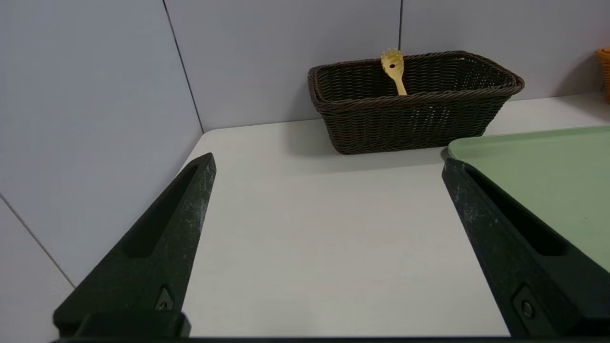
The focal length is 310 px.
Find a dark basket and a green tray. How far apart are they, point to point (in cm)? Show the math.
Dark basket: at (424, 111), depth ≈ 42.5 cm
Green tray: at (547, 166), depth ≈ 40.6 cm
Offset in the image plane ≈ 17.5 cm
Depth offset = 42.5 - 40.6 = 1.9 cm
Straight-line distance = √(offset in the image plane² + depth offset²) = √(17.5² + 1.9²) = 17.6 cm
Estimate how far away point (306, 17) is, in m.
0.531
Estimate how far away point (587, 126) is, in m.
0.461
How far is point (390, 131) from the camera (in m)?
0.458
